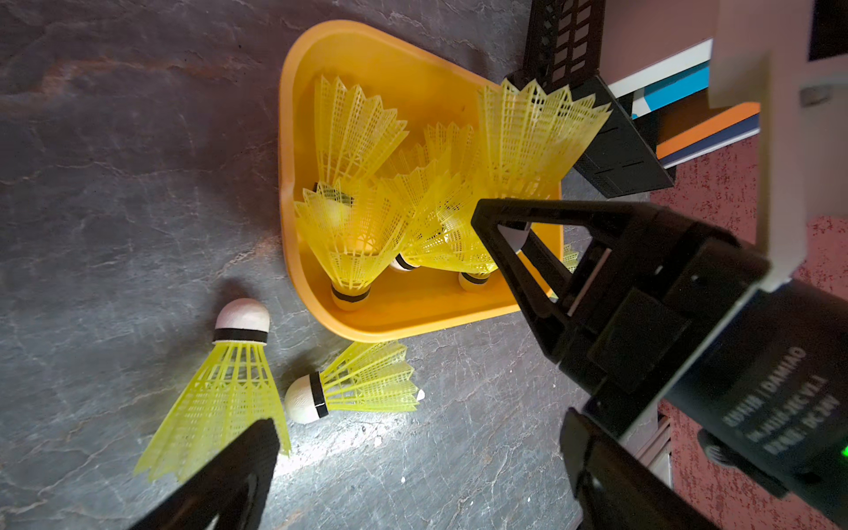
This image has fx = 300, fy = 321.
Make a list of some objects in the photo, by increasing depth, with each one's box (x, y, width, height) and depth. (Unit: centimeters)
blue book: [632, 61, 77, 58], 31.2 cm
orange book: [656, 103, 104, 56], 31.9 cm
black plastic basket: [509, 0, 166, 198], 32.4 cm

